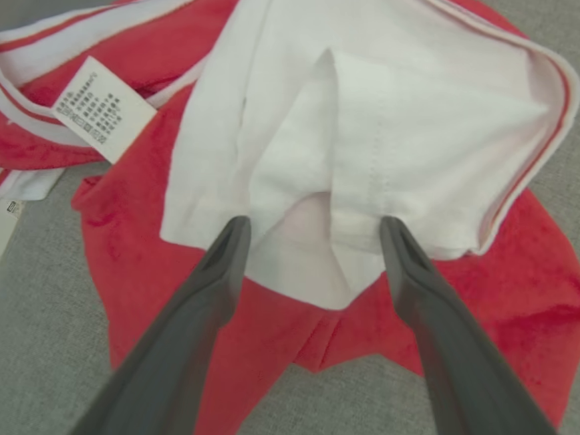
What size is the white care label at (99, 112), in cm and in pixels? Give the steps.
Actual size ≈ 2.6 cm
Edge pixels: (80, 136), (124, 83)
Size in pixels = √((124 - 80)² + (136 - 83)²) = 69 px
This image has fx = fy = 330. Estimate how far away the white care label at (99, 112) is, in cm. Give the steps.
Distance = focal length × actual size / size in pixels = 330 × 2.6 / 69 = 12.4 cm
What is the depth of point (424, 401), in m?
0.130
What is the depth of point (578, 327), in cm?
11.9
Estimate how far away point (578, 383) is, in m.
0.131
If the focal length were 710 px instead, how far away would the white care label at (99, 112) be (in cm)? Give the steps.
Distance = focal length × actual size / size in pixels = 710 × 2.6 / 69 = 26.8 cm
